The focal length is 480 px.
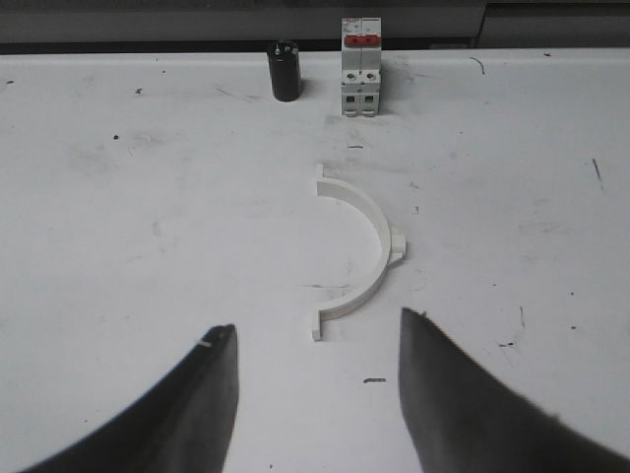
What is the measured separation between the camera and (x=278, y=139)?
1.528 feet

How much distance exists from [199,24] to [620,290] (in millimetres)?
465

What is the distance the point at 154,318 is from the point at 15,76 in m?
0.35

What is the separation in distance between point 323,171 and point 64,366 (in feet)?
0.85

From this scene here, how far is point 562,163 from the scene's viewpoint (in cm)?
43.0

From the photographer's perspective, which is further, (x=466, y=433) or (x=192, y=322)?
(x=192, y=322)

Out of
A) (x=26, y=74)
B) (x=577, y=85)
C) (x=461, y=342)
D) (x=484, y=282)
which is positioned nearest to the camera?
(x=461, y=342)

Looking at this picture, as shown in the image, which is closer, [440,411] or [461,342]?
[440,411]

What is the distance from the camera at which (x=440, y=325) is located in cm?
35.7

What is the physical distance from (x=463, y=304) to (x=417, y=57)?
27.8 cm

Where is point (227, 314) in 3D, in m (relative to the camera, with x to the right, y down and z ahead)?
(-0.064, 0.069, 0.372)

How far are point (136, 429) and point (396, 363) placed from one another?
0.29 m

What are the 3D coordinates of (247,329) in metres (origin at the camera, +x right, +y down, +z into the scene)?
(-0.048, 0.079, 0.365)

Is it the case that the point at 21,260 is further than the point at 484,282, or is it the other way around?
the point at 21,260

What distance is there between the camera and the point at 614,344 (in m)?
0.34

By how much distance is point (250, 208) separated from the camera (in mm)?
424

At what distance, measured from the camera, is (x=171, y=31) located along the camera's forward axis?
0.53m

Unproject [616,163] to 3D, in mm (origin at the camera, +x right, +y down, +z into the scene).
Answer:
(266, -54, 426)

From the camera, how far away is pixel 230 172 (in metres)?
0.45

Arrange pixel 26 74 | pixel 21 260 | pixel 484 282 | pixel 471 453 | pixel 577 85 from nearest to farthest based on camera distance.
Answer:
pixel 471 453
pixel 484 282
pixel 21 260
pixel 577 85
pixel 26 74

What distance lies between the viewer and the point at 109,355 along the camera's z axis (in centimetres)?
36.0

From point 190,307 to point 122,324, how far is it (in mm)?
52

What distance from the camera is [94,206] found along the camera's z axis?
17.09 inches
